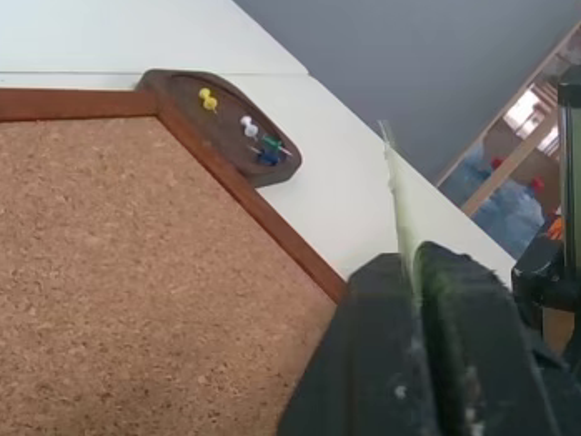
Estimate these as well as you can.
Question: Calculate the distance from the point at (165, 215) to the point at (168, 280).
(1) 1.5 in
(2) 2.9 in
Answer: 1

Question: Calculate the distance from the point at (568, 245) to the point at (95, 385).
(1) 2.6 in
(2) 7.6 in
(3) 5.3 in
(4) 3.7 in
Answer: 3

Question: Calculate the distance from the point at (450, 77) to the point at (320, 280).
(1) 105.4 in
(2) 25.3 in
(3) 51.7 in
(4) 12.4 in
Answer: 2

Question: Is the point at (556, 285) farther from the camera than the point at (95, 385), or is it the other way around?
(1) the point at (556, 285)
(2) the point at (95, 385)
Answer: 2

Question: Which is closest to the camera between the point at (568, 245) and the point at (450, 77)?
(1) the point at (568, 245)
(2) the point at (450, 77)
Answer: 1

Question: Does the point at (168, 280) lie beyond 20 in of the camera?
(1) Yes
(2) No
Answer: 2

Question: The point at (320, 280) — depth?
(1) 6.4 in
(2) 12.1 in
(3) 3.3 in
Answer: 2

